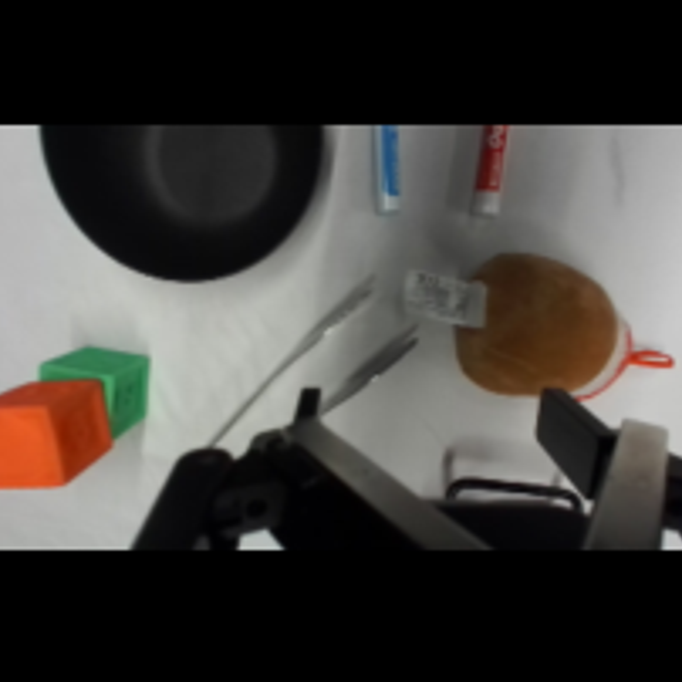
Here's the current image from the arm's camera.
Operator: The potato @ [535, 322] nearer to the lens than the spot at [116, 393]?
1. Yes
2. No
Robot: 1
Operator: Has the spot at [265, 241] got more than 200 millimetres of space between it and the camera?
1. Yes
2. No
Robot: 1
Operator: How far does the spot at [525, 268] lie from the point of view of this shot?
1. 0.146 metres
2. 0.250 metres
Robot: 2
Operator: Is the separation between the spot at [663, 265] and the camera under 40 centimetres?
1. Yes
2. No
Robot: 1
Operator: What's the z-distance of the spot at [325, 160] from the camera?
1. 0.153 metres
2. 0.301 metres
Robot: 2
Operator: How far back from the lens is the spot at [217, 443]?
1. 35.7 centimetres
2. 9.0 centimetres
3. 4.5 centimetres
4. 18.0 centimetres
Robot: 1
